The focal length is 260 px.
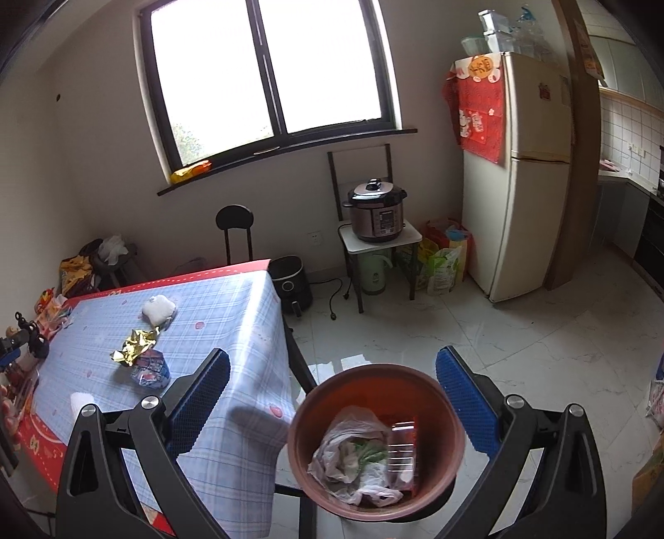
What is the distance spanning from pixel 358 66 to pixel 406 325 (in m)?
1.576

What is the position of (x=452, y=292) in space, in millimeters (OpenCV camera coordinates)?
(764, 108, 1468)

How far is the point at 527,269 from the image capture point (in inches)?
45.83

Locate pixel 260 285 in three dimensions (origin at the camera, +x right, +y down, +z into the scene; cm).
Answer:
(-16.9, 2.3, 60.2)

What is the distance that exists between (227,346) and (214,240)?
1249 millimetres

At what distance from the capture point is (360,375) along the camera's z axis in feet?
1.318

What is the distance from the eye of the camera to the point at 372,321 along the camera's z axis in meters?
1.416

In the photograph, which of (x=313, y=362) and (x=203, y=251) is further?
(x=203, y=251)

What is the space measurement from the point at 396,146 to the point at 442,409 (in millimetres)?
1410

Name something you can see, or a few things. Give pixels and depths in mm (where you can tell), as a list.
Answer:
- crumpled white plastic bag (353, 456): 347 mm
- fridge (535, 187): 875 mm
- pressure cooker (377, 216): 1145 mm
- red-brown bin (299, 431): 333 mm
- red-and-clear plastic tray package (403, 448)

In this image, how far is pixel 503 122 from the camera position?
2.593 feet

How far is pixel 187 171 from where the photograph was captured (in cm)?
122.3

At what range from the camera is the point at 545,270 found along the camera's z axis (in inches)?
47.14

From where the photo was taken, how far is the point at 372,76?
1203 mm

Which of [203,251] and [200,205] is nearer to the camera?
[200,205]

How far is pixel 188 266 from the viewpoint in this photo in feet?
4.996

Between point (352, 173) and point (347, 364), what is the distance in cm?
105.4

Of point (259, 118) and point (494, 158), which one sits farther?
point (259, 118)
